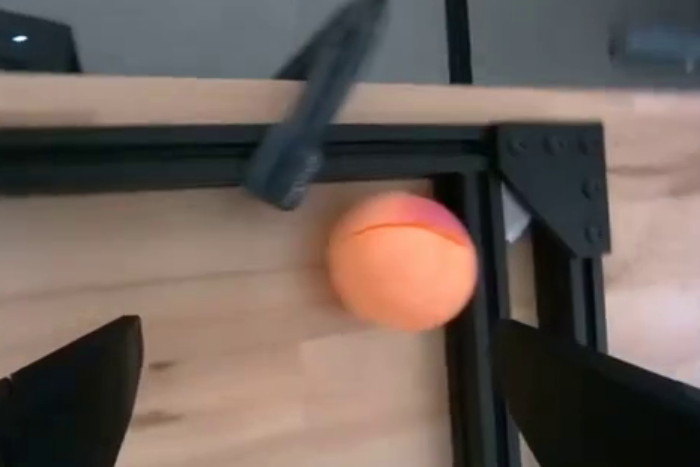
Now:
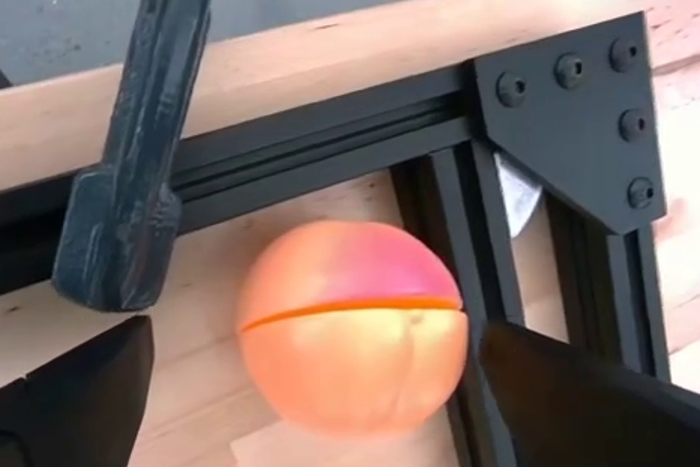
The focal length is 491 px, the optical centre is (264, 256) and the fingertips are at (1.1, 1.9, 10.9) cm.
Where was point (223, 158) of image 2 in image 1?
[347, 141]
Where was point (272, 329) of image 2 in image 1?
[363, 236]
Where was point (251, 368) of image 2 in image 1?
[338, 269]
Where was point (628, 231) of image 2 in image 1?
[585, 257]
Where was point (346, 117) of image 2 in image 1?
[417, 137]
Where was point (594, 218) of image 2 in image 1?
[563, 242]
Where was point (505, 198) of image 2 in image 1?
[505, 213]
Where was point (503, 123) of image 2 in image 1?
[510, 164]
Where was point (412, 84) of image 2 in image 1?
[457, 127]
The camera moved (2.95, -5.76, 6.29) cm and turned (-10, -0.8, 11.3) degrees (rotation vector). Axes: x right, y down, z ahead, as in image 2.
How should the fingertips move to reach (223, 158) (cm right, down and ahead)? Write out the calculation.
Same point in image 1: (347, 141)
Lens distortion: small
Without the rotation = (347, 141) rotated by (10, 0.8, -11.3) degrees = (325, 30)
Shift in y = 30 − 158 = -128 px
Pixels from centre = 30 − 256 = -226 px
Depth = (focal length × move down − pixels from centre × move ahead) / shift = (491 × (-5.76) − (-226) × 6.29) / (-128) = (-2828.16 − (-1421.54)) / (-128) = -1406.62 / (-128) = 11.0 cm
Right of the camera = (x − centre x) × depth / focal length = (223 − 264) × 11.0 / 491 = -0.9 cm
Down from the camera = (y − centre y) × depth / focal length = (158 − 256) × 11.0 / 491 = -2.2 cm
Offset = (right, down, depth) − fingertips = (-0.9, -2.2, 11.0) − (1.1, 1.9, 10.9) = (-2.0, -4.1, 0.1) cm
If I closed now, would that point be between the fingertips? no
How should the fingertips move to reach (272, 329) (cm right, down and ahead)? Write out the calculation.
Same point in image 1: (363, 236)
Lens distortion: small
Without the rotation = (363, 236) rotated by (10, 0.8, -11.3) degrees = (358, 129)
Shift in y = 129 − 329 = -200 px
Pixels from centre = 129 − 256 = -127 px
Depth = (focal length × move down − pixels from centre × move ahead) / shift = (491 × (-5.76) − (-127) × 6.29) / (-200) = (-2828.16 − (-798.83)) / (-200) = -2029.33 / (-200) = 10.1 cm
Right of the camera = (x − centre x) × depth / focal length = (272 − 264) × 10.1 / 491 = 0.2 cm
Down from the camera = (y − centre y) × depth / focal length = (329 − 256) × 10.1 / 491 = 1.5 cm
Offset = (right, down, depth) − fingertips = (0.2, 1.5, 10.1) − (1.1, 1.9, 10.9) = (-0.9, -0.4, -0.8) cm
If I closed now, would that point be between the fingertips? yes
